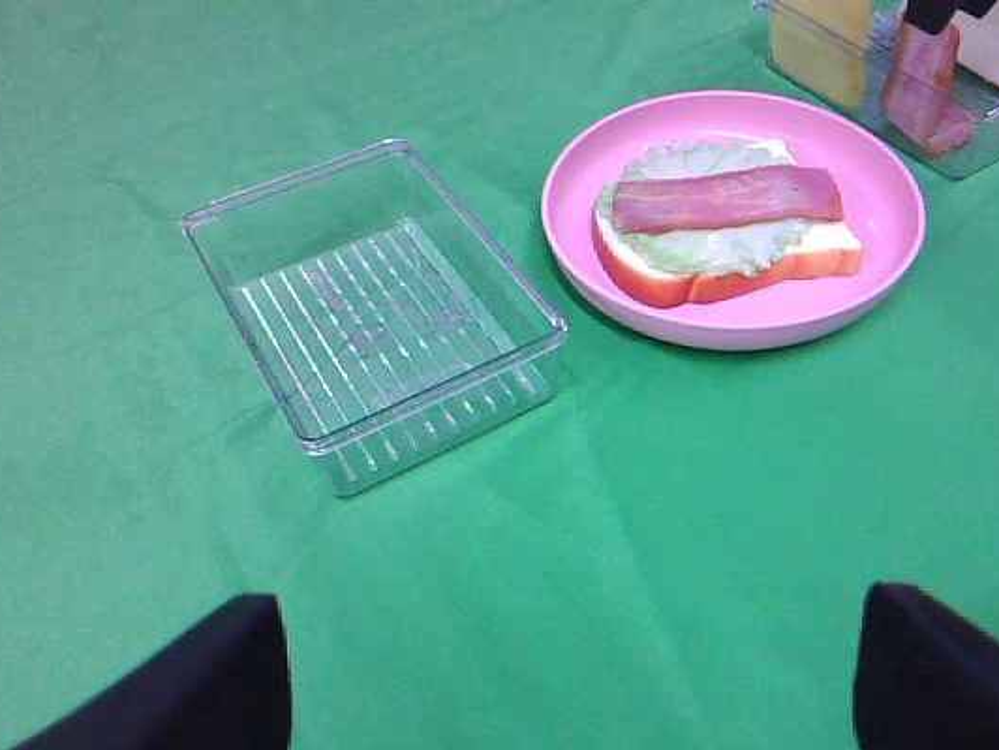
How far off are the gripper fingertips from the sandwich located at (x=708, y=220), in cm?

42.0

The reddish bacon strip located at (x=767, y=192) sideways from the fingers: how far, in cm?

11.6 right

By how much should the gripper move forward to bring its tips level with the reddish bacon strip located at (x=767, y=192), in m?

0.422

